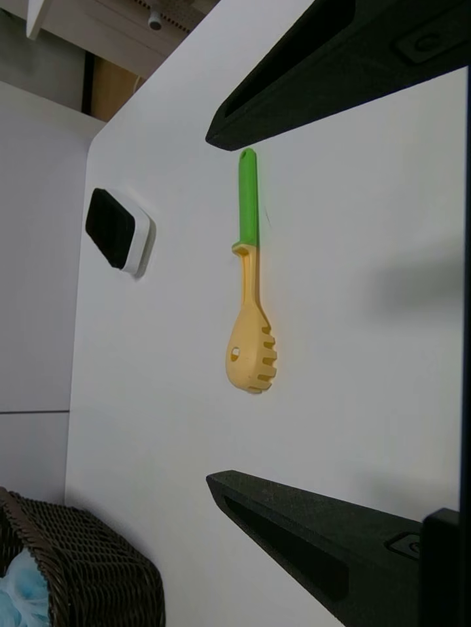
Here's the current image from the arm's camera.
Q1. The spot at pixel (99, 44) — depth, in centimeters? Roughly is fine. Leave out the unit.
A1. 139

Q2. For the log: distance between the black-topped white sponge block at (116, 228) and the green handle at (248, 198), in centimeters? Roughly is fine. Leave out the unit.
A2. 19

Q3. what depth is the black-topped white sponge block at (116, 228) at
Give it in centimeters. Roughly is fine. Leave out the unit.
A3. 45

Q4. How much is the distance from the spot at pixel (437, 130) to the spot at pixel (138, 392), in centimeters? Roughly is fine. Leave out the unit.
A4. 35

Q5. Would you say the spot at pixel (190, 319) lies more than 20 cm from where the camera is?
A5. yes

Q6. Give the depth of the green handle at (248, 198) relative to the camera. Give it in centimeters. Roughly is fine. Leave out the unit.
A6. 32

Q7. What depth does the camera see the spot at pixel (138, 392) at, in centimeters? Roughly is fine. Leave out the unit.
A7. 44

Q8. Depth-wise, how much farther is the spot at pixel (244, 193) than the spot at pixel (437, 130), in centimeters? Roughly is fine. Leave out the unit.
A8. 11

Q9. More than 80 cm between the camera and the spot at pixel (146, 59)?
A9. yes

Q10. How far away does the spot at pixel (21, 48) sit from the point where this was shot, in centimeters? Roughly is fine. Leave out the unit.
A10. 294

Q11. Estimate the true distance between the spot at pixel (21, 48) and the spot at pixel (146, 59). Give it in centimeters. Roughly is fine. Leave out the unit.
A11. 202

